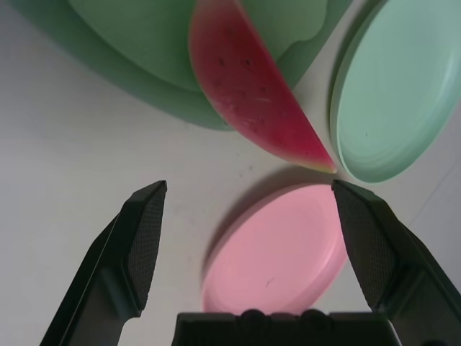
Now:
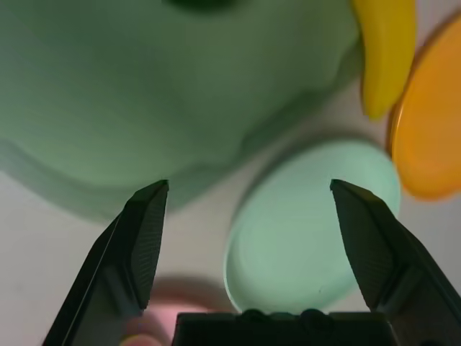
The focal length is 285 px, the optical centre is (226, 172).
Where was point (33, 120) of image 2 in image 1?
[161, 55]
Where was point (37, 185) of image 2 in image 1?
[177, 120]
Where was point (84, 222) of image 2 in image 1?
[220, 143]
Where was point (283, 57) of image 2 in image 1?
out of view
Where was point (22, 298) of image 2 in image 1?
[188, 226]
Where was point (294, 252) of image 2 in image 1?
[391, 120]
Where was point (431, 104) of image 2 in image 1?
out of view
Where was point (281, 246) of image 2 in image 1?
[380, 117]
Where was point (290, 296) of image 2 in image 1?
[393, 164]
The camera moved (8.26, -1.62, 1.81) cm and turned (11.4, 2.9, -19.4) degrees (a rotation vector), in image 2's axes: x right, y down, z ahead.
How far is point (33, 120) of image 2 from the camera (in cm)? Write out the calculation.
Same point in image 1: (161, 55)
Lens distortion: small
Corrected for the turn = (161, 55) rotated by (-11.4, -2.9, 19.4) degrees = (182, 99)
Disparity in x = 182 − 33 = 149 px
Pixels from centre = 182 − 226 = -44 px
Depth = (focal length × move right − pixels from centre × move ahead) / disparity = (285 × 8.26 − (-44) × 1.81) / 149 = (2354.1 − (-79.64)) / 149 = 2433.74 / 149 = 16.3 cm
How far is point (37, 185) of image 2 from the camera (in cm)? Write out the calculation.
Same point in image 1: (177, 120)
Lens distortion: small
Corrected for the turn = (177, 120) rotated by (-11.4, -2.9, 19.4) degrees = (174, 161)
Disparity in x = 174 − 37 = 137 px
Pixels from centre = 174 − 226 = -52 px
Depth = (focal length × move right − pixels from centre × move ahead) / disparity = (285 × 8.26 − (-52) × 1.81) / 137 = (2354.1 − (-94.12)) / 137 = 2448.22 / 137 = 17.9 cm
